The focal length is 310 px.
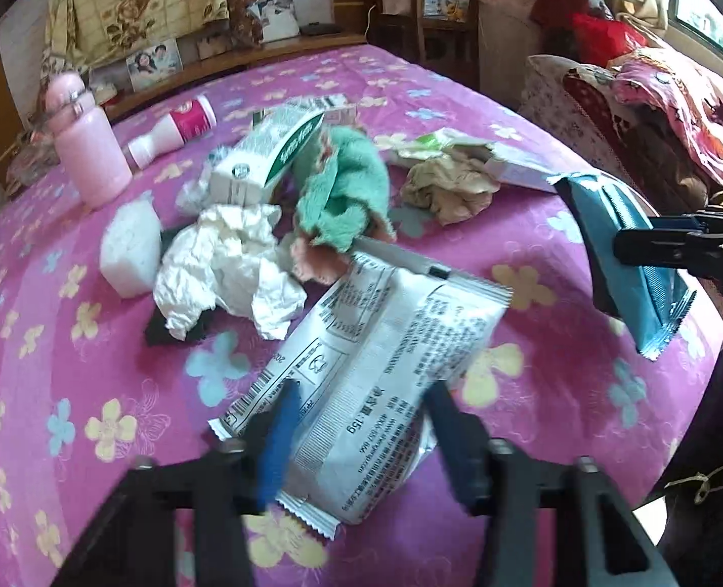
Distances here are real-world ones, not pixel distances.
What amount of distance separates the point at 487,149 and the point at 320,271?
131 millimetres

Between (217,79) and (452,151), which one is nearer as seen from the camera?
(452,151)

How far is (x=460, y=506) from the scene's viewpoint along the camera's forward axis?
0.103 metres

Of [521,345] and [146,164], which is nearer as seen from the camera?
[521,345]

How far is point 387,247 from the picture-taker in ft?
0.495

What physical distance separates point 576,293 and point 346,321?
5.80 inches

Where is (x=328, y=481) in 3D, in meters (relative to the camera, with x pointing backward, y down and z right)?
(-0.103, 0.071, -0.013)

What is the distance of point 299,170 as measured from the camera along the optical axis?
0.590 ft

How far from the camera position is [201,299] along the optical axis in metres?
0.127

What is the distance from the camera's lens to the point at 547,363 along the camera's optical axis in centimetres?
13.9

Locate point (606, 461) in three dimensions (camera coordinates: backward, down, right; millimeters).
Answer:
(-104, 84, 126)

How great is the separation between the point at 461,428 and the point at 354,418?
0.138ft

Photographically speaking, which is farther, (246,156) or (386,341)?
(246,156)

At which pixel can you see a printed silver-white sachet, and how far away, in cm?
(377, 365), 11.6 cm

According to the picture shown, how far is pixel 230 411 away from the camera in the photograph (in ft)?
0.420

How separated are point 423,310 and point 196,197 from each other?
17.0 centimetres

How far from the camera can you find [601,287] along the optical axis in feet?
0.436

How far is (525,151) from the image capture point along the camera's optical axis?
272 mm
